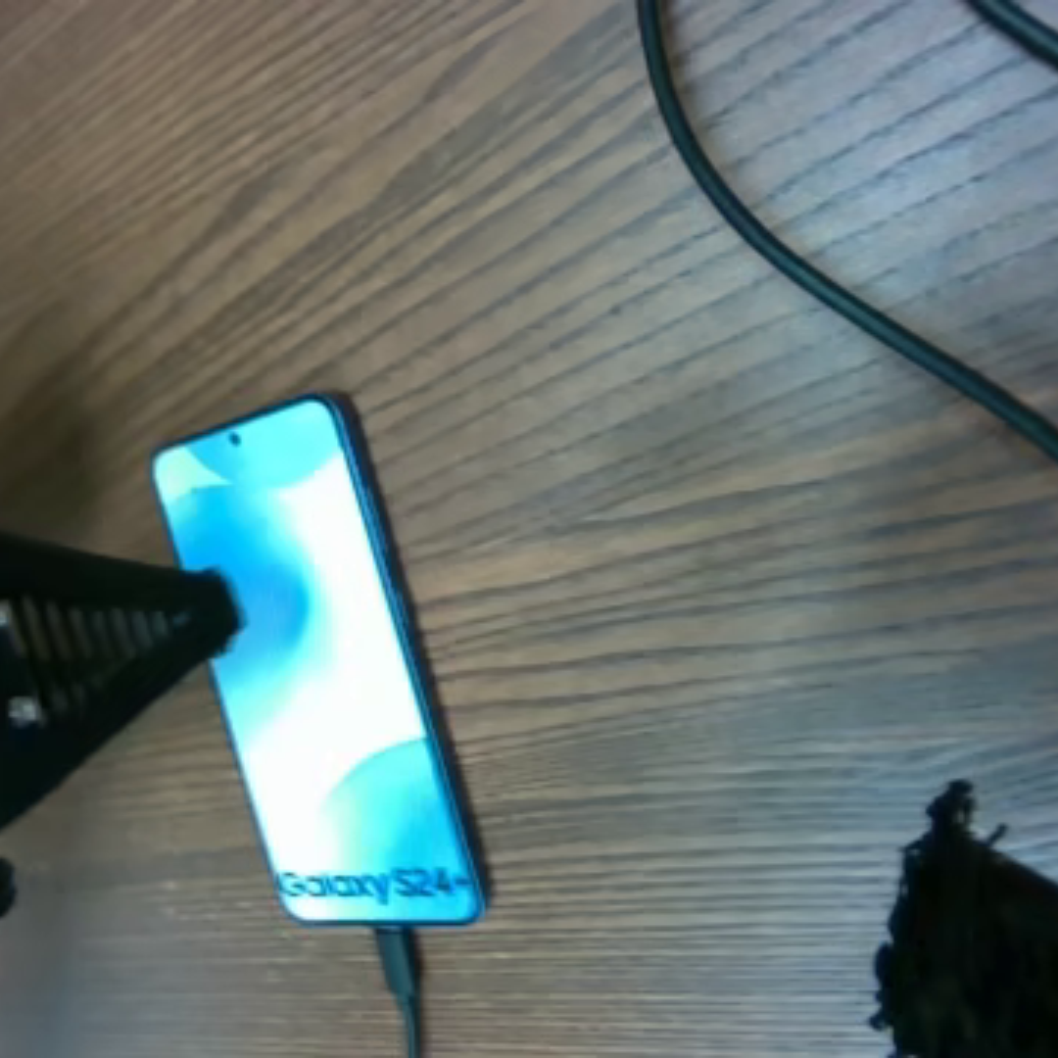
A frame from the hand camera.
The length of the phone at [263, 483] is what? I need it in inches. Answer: About 6.2 in.
